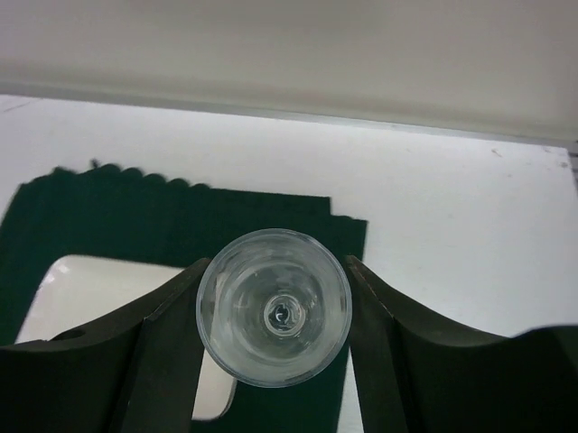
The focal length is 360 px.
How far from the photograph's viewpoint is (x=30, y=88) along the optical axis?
594 mm

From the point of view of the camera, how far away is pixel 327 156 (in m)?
0.534

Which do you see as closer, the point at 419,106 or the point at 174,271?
the point at 174,271

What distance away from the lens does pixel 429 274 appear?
0.459m

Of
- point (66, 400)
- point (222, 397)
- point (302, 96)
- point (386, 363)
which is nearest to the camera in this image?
point (66, 400)

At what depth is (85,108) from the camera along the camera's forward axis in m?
0.574

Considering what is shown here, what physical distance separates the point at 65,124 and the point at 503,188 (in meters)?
0.677

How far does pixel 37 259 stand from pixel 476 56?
2.022ft

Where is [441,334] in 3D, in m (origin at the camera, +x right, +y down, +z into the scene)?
(0.029, 0.023, 0.069)

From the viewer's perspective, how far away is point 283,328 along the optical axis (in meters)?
0.128

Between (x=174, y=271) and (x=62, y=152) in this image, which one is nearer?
(x=174, y=271)

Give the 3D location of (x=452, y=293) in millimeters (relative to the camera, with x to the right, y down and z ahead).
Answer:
(205, 94, 449)

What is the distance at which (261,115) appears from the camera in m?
0.567

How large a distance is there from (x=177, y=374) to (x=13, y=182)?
0.569m

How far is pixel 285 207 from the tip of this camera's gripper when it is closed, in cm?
34.1

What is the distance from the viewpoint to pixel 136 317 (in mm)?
86

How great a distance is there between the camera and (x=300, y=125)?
0.558 meters

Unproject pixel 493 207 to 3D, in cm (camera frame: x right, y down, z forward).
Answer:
(28.8, -1.7, 50.2)

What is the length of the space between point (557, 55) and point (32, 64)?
2.455 ft

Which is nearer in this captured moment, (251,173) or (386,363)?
(386,363)

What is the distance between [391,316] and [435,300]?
402mm

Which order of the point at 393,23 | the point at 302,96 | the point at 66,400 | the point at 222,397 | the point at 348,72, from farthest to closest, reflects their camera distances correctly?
1. the point at 302,96
2. the point at 348,72
3. the point at 393,23
4. the point at 222,397
5. the point at 66,400

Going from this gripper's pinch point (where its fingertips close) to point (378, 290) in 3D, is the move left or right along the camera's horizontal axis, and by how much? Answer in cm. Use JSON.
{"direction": "right", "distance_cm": 3.0}

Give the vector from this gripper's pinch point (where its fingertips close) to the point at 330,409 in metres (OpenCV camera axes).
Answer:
(0.049, 0.189, 0.239)

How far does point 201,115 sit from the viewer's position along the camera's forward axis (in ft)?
1.856

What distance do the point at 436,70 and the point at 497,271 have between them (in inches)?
10.88

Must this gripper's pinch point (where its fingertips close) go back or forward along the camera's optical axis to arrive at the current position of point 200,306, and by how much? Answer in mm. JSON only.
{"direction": "back", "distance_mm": 29}
